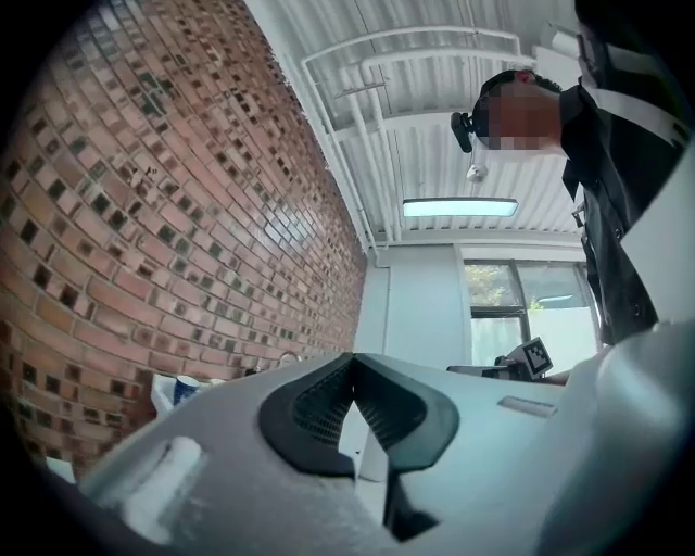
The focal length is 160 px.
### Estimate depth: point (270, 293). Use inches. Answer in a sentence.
Along the camera's viewing axis, point (270, 293) is 30.5 inches out.

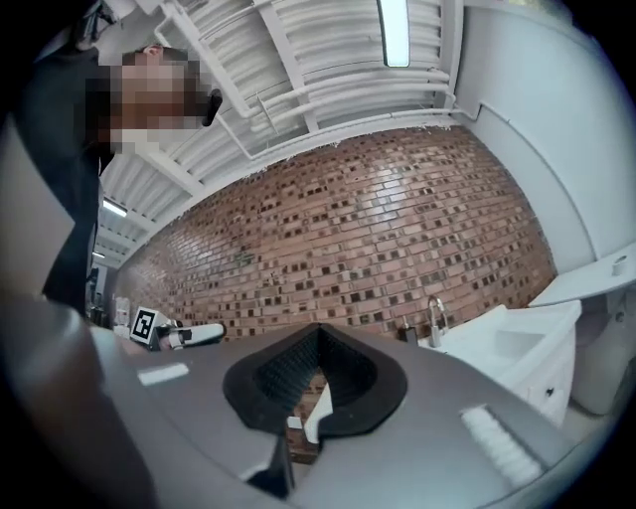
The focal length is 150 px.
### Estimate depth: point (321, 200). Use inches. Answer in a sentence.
Along the camera's viewing axis, point (321, 200) is 41.2 inches out.

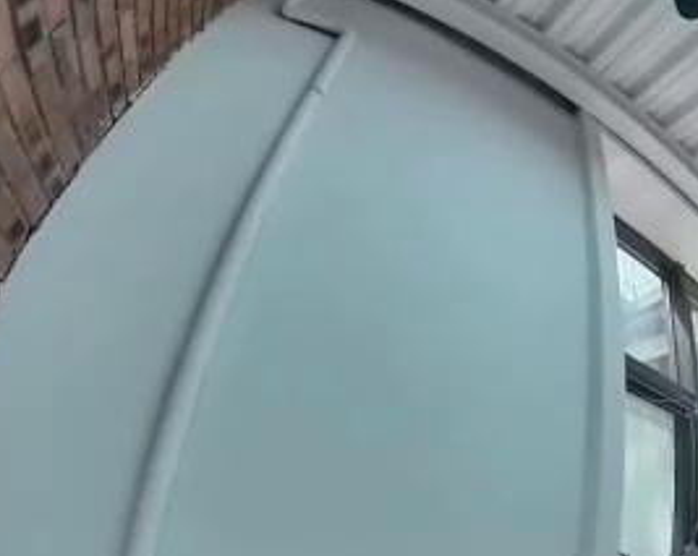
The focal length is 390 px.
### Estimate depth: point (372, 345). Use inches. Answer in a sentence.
Along the camera's viewing axis, point (372, 345) is 29.6 inches out.

